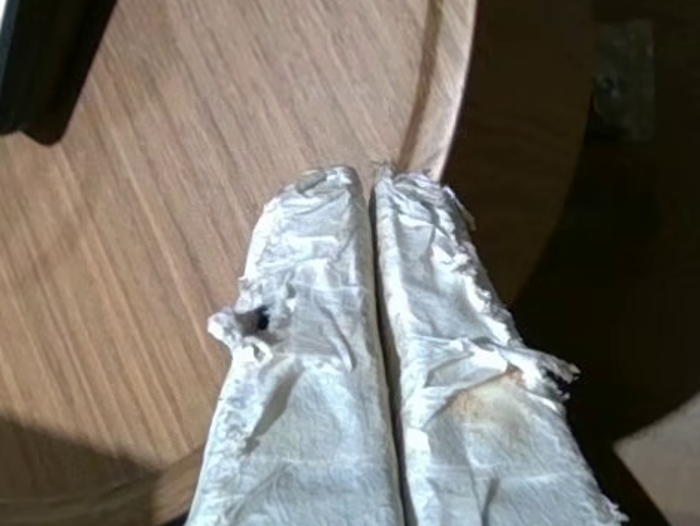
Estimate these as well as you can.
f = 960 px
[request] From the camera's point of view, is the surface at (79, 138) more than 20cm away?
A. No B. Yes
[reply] B.
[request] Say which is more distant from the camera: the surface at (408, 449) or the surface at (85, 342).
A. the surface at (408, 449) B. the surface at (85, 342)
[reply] B.
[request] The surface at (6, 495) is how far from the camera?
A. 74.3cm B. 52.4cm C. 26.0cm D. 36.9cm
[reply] D.
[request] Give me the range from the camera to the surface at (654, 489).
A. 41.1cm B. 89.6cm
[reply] B.
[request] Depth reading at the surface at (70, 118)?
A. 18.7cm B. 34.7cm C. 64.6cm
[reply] B.
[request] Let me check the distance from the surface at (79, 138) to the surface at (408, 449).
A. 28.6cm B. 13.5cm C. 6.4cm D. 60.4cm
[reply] A.
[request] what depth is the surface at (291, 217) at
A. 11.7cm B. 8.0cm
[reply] A.
